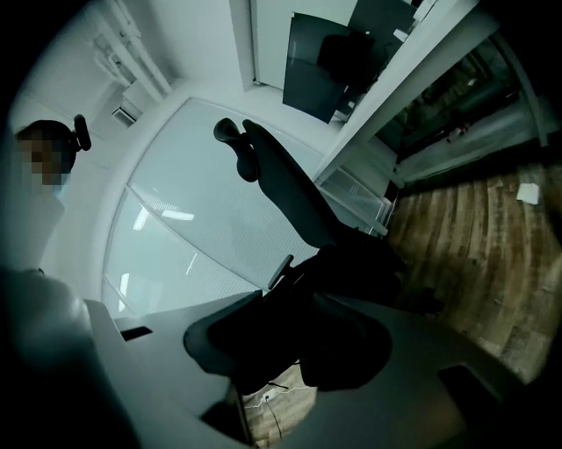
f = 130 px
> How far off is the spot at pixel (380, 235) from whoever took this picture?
99.7 cm
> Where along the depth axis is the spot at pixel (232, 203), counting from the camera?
98.6 cm
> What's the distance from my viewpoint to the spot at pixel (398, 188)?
101.3 cm
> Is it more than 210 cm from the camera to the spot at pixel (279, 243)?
no
